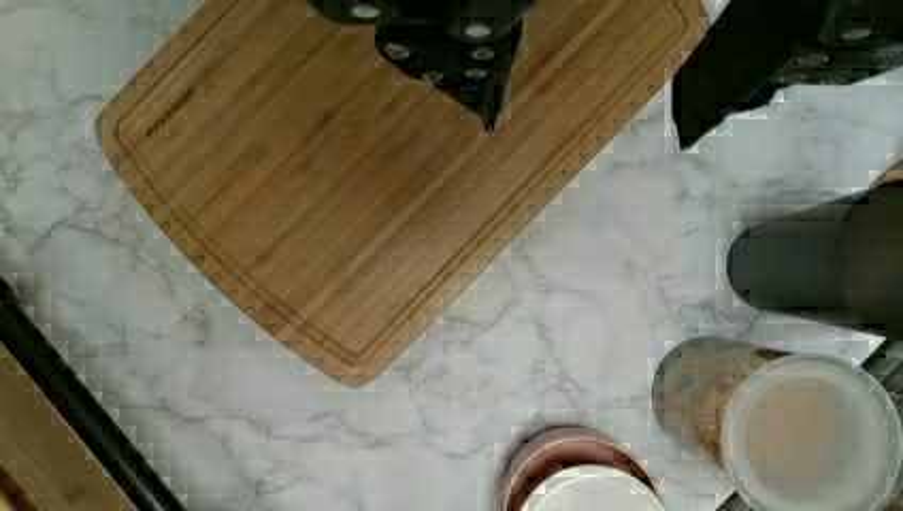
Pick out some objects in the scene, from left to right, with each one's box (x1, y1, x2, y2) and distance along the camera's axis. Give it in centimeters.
- brown wooden board: [0, 345, 134, 511]; 43.8 cm
- black rod: [0, 279, 185, 511]; 42.5 cm
- wooden cutting board: [98, 0, 709, 385]; 50.2 cm
- clear jar with white lid: [654, 339, 903, 511]; 38.1 cm

